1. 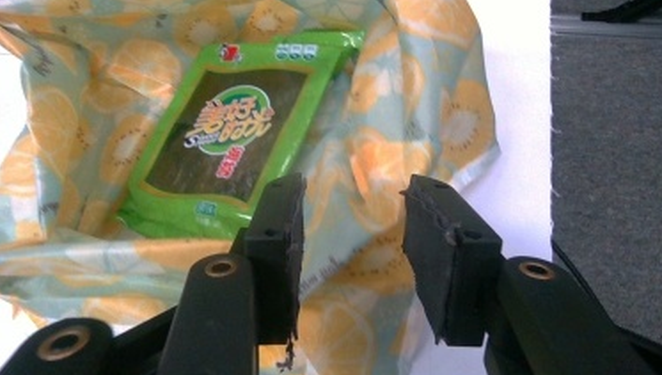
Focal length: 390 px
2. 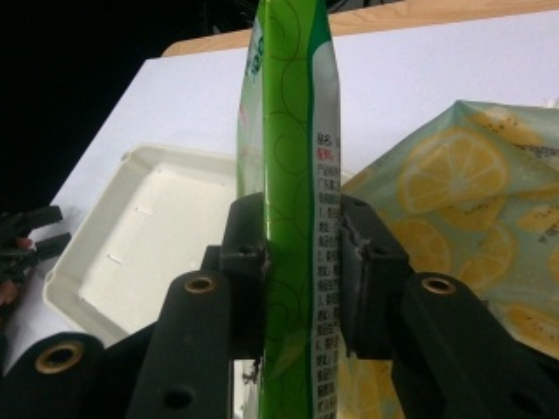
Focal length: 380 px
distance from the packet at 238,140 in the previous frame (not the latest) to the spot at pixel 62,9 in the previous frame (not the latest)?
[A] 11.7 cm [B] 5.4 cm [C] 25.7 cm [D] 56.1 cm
[A]

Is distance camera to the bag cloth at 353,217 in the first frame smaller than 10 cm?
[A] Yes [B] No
[B]

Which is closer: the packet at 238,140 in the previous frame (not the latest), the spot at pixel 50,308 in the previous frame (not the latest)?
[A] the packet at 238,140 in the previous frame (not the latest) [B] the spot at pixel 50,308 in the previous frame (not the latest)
[B]

